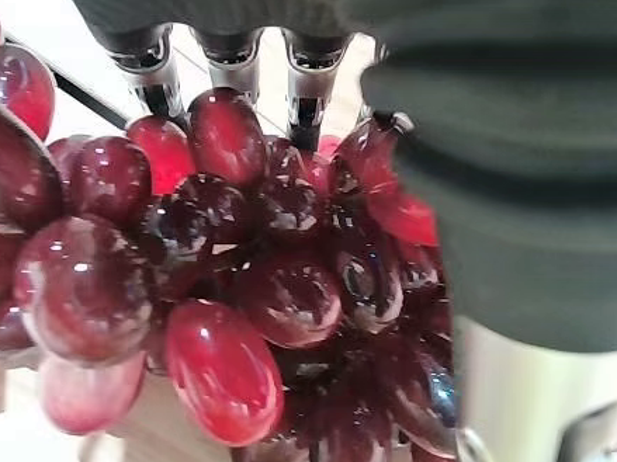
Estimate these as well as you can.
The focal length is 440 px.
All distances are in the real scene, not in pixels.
1. Can you estimate how far pixel column 167, row 322 is from pixel column 461, row 295? Round it.
0.06 m
2. Can you estimate how far pixel column 326, row 86 is from pixel column 350, row 450? Round it.
0.11 m
3. Can you estimate how far pixel column 301, row 281 is from pixel column 409, row 399? Round it.
0.04 m
4. Identify the one closer to the camera: pixel column 167, row 322 or pixel column 350, row 450.
pixel column 167, row 322
5. Give me the range from the camera to pixel column 301, row 281. Round it.
0.10 m
6. Where along the depth axis is pixel column 409, row 399, counting from the camera? Round it.
0.11 m
7. Could you check which is nearer to the camera, pixel column 326, row 86 or pixel column 130, row 301?
pixel column 130, row 301
8. How far back from the lens is pixel column 461, row 295? Round it.
0.07 m
